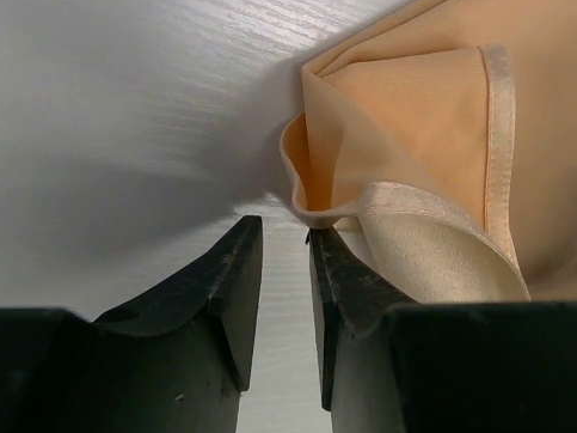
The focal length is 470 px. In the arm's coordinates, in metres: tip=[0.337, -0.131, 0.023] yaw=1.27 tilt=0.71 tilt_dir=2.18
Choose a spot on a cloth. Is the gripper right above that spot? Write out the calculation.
Cloth: pixel (484, 127)
Going straight down, the gripper lands at: (264, 208)
Gap right in the picture ≈ 0.066 m
Gap up in the picture ≈ 0.028 m
Picture right, in the arm's axes = (cos(yaw), sin(yaw)) = (cos(1.27), sin(1.27)) = (0.296, 0.955)
Picture up, in the arm's axes = (-sin(yaw), cos(yaw)) = (-0.955, 0.296)
Move = gap right · picture right + gap up · picture up = 0.066 · (0.296, 0.955) + 0.028 · (-0.955, 0.296) = (-0.007, 0.071) m
Goal = tip + move = (0.337, -0.131) + (-0.007, 0.071) = (0.330, -0.060) m
Length of the move = √((-0.007)² + 0.071²) = 0.071 m
Lined up (within 0.02 m)? 0.071 ≥ 0.02, so no
